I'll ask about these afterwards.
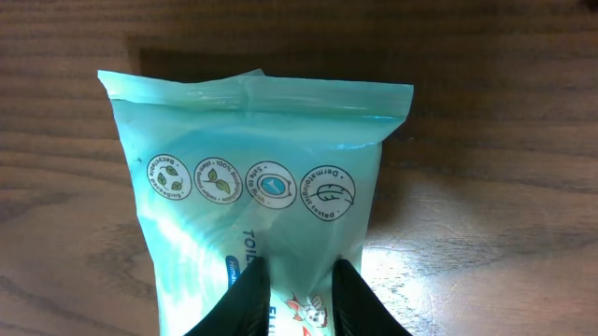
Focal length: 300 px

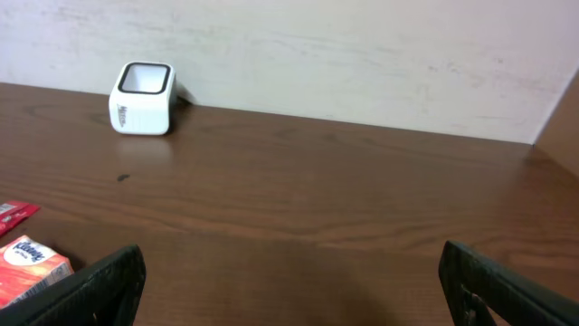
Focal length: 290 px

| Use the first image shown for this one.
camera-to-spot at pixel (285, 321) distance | 92 millimeters |
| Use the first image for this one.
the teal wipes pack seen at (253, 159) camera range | 81 millimeters |
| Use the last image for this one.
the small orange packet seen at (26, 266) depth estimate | 227 millimeters |
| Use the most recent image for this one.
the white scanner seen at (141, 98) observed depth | 448 millimeters |
